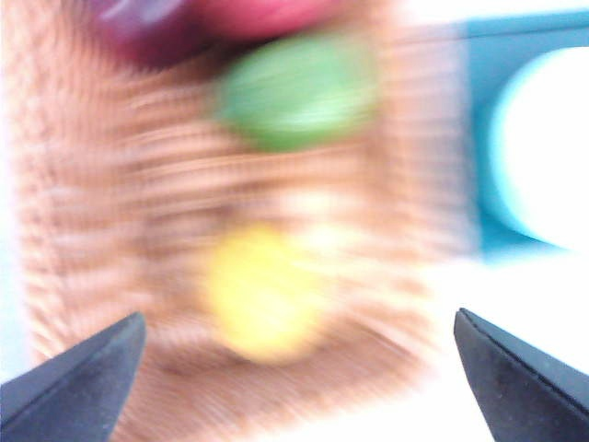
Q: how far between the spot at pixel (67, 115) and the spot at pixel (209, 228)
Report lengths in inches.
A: about 3.5 inches
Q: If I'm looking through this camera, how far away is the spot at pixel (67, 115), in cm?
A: about 20.4 centimetres
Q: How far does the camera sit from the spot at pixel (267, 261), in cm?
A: about 20.1 centimetres
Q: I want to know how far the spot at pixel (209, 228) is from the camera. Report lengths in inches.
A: about 9.5 inches
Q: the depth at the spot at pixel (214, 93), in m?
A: about 0.240 metres
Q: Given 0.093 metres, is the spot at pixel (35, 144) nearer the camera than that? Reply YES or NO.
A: NO
